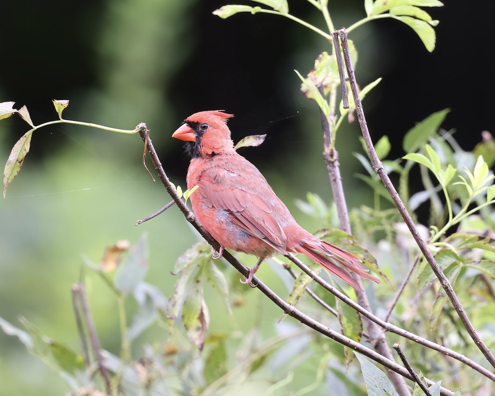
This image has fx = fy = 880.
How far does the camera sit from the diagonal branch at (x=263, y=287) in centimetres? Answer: 63.8 centimetres
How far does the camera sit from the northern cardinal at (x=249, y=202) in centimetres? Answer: 78.6 centimetres
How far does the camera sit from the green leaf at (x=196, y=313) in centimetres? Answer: 73.0 centimetres
